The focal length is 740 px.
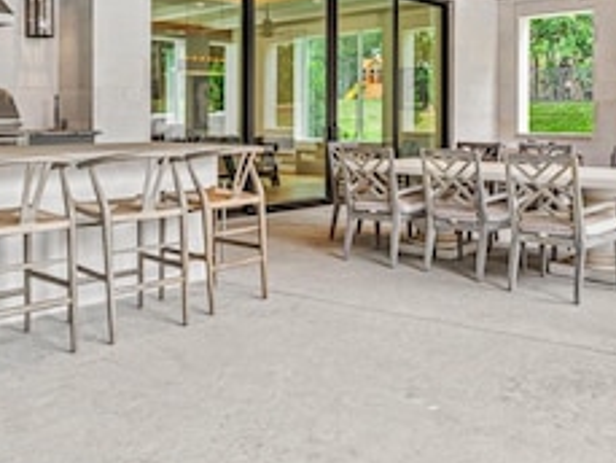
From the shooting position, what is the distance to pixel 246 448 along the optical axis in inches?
99.7

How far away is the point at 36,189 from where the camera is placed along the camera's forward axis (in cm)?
356

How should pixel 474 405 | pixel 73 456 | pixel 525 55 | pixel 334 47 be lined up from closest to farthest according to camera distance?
pixel 73 456 < pixel 474 405 < pixel 334 47 < pixel 525 55

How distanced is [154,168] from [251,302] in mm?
1008

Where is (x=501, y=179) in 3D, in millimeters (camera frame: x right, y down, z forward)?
(1306, -386, 5101)

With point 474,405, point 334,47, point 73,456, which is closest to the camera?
point 73,456

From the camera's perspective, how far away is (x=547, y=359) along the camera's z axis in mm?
3484

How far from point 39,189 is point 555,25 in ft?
31.2

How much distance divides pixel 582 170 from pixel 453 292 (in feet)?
4.34

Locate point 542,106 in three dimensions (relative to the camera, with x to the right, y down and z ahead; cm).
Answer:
(355, -196, 1130)

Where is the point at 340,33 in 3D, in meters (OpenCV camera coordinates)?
(0.38, -2.43, 8.73)

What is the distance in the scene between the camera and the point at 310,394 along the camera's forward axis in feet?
9.86

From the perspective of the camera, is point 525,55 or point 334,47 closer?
point 334,47

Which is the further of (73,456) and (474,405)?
(474,405)

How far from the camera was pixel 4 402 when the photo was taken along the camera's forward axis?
9.39 ft

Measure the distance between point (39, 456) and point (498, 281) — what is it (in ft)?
11.1

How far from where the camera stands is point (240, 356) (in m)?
3.44

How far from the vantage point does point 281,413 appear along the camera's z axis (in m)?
2.82

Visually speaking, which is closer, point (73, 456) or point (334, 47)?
point (73, 456)

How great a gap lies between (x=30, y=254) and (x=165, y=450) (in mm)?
1785

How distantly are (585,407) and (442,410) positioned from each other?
543mm

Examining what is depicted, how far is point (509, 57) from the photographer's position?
11.2 m

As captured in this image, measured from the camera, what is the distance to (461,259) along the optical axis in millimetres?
5714
